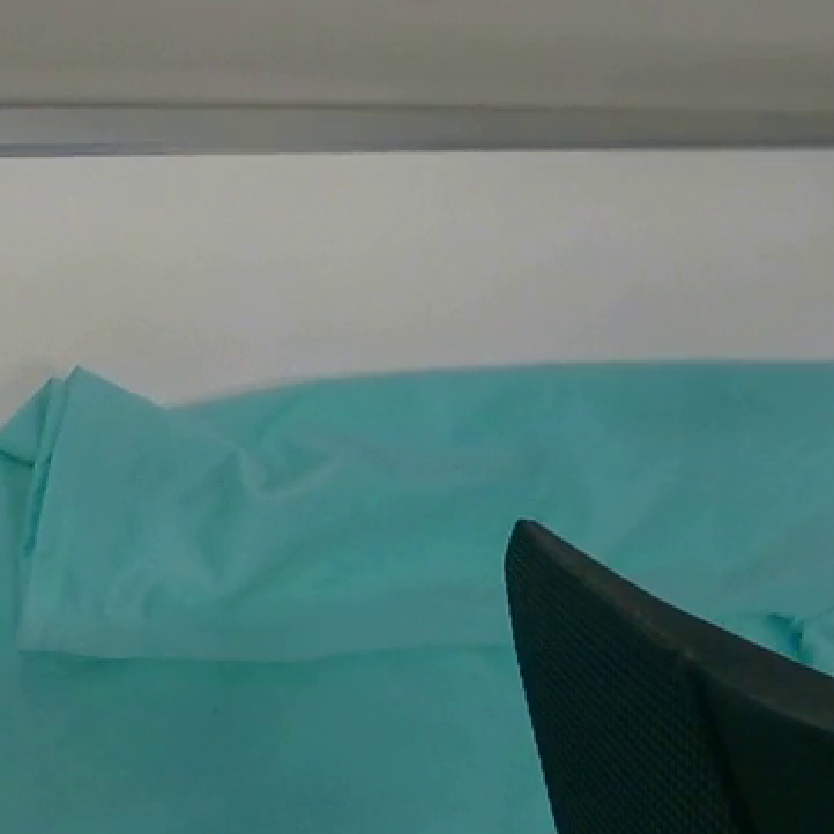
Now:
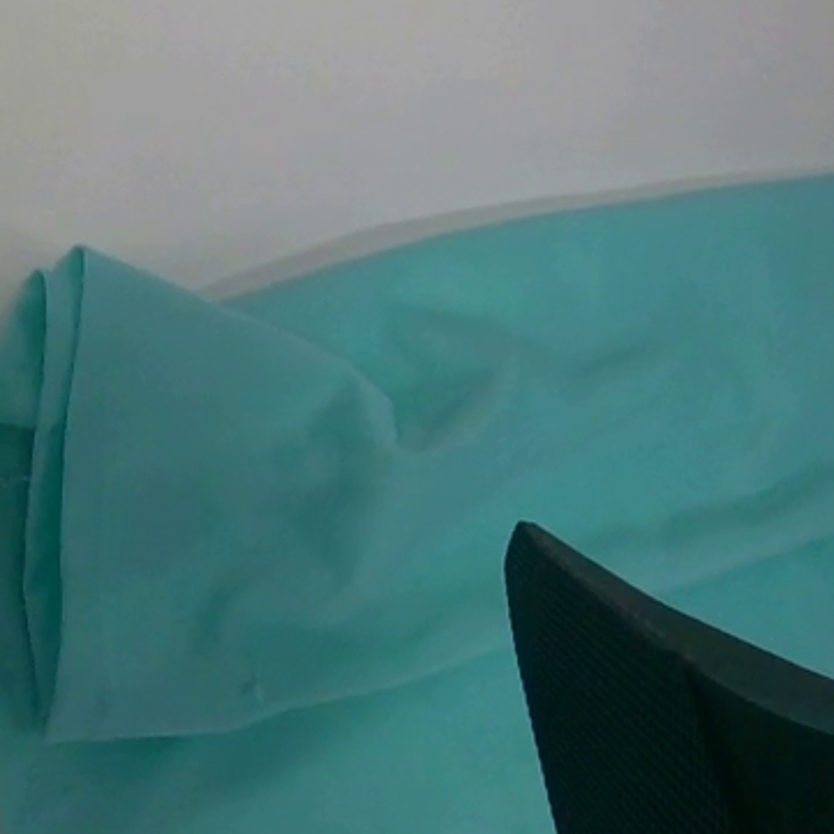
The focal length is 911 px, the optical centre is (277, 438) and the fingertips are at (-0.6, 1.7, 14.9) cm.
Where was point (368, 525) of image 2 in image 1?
[239, 544]
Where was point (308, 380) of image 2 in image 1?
[209, 451]
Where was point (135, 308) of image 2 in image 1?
[103, 401]
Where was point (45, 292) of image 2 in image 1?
[51, 388]
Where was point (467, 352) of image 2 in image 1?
[321, 445]
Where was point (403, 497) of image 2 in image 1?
[265, 530]
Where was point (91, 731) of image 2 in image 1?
[42, 643]
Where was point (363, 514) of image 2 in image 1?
[232, 534]
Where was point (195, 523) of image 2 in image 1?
[123, 527]
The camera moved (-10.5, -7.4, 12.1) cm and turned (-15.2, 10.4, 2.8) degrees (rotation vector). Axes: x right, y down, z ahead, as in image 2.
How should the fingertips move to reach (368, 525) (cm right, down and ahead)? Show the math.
Same point in image 1: (239, 544)
Lens distortion: small
Corrected for the turn = (239, 544) rotated by (15.2, -10.4, -2.8) degrees = (68, 306)
Parallax in x = 68 - 368 = -300 px
Pixels from centre = 68 - 277 = -209 px
Depth = (focal length · move right - pixels from centre · move ahead) / parallax = (911 · (-10.5) - (-209) · 12.1) / (-300) = (-9565.5 - (-2528.9)) / (-300) = -7036.6 / (-300) = 23.5 cm
Right of the camera = (x - centre x) · depth / focal length = (368 - 277) · 23.5 / 911 = 2.3 cm
Down from the camera = (y - centre y) · depth / focal length = (525 - 438) · 23.5 / 911 = 2.2 cm
From the fingertips = (right, down, depth) - fingertips = (2.3, 2.2, 23.5) - (-0.6, 1.7, 14.9) = (2.9, 0.5, 8.6) cm
Between the fingers? no
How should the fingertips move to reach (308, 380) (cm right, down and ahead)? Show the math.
Same point in image 1: (209, 451)
Lens distortion: small
Corrected for the turn = (209, 451) rotated by (15.2, -10.4, -2.8) degrees = (27, 208)
Parallax in x = 27 - 308 = -281 px
Pixels from centre = 27 - 277 = -250 px
Depth = (focal length · move right - pixels from centre · move ahead) / parallax = (911 · (-10.5) - (-250) · 12.1) / (-281) = (-9565.5 - (-3025)) / (-281) = -6540.5 / (-281) = 23.3 cm
Right of the camera = (x - centre x) · depth / focal length = (308 - 277) · 23.3 / 911 = 0.8 cm
Down from the camera = (y - centre y) · depth / focal length = (380 - 438) · 23.3 / 911 = -1.5 cm
From the fingertips = (right, down, depth) - fingertips = (0.8, -1.5, 23.3) - (-0.6, 1.7, 14.9) = (1.4, -3.2, 8.4) cm
Between the fingers? no
